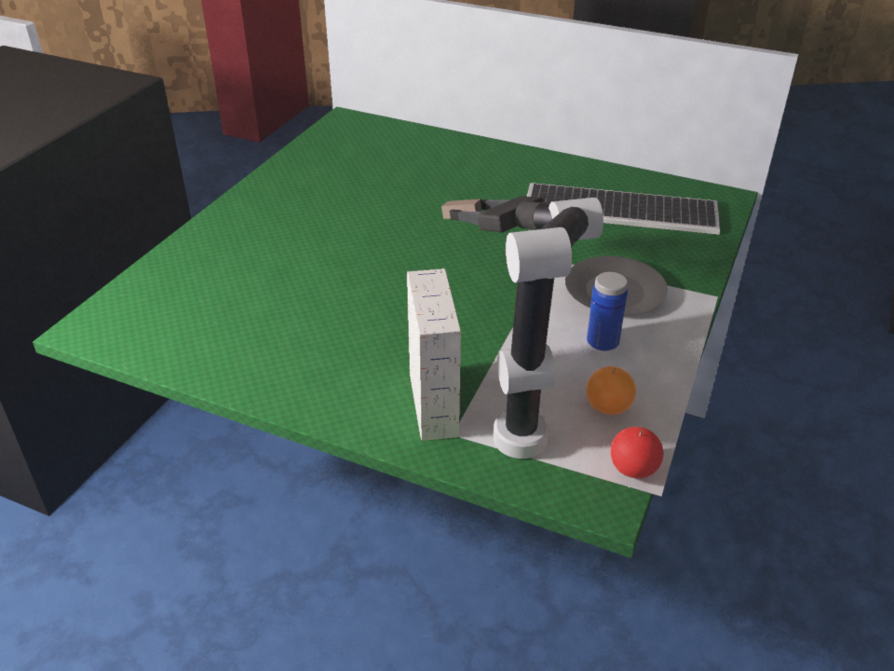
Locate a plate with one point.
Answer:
(637, 274)

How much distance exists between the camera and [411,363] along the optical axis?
1.543 m

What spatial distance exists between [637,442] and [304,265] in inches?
32.87

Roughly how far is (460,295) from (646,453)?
57.0 cm

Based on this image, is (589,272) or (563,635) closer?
(589,272)

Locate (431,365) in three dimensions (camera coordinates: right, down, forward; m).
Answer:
(-0.024, 0.046, 1.364)

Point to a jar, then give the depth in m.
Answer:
(607, 311), 1.582 m

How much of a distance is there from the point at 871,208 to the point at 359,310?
101.85 inches

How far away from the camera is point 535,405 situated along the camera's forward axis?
4.553 ft

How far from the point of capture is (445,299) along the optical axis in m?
1.391

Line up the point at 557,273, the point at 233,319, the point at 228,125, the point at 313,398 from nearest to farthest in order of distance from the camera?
the point at 557,273 → the point at 313,398 → the point at 233,319 → the point at 228,125

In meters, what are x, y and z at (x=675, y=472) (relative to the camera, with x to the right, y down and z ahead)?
(0.618, 0.371, 2.403)

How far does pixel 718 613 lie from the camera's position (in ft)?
6.765

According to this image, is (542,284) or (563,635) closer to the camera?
(542,284)

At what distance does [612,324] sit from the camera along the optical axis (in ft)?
5.251

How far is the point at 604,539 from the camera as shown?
1.315 metres

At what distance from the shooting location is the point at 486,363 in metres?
1.616

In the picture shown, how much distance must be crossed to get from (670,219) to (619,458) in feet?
2.600

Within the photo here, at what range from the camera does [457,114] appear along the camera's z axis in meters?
2.328
